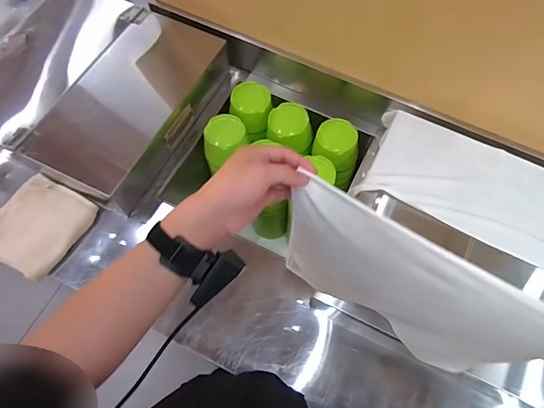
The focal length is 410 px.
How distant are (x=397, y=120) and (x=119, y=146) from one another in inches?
24.64

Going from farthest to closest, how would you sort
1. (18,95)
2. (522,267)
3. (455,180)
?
(18,95), (455,180), (522,267)

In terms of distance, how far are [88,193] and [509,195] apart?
2.750 feet

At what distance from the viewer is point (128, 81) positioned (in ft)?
3.063

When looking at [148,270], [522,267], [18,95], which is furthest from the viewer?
[18,95]

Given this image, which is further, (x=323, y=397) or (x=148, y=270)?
(x=323, y=397)

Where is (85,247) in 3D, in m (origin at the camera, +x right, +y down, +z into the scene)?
(-0.370, 0.088, 0.837)

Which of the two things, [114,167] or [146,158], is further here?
[114,167]

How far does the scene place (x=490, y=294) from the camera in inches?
17.26

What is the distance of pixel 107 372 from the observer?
1.432ft

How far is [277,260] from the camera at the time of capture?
2.582 feet

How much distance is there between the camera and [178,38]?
0.964 metres

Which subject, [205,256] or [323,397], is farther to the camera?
[323,397]

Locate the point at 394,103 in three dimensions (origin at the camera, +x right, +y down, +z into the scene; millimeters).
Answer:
(281, -229, 920)

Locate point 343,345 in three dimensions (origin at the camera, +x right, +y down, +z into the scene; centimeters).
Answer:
(13.5, 26.5, 76.0)

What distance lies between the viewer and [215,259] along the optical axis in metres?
0.461

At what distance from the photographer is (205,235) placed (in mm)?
451

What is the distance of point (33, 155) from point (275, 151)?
1.834ft

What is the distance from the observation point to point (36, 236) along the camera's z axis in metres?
0.812

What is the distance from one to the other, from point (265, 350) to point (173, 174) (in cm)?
42.5

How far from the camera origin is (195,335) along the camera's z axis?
2.535 feet

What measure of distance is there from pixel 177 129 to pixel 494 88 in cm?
65.3

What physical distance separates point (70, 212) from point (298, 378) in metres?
0.538
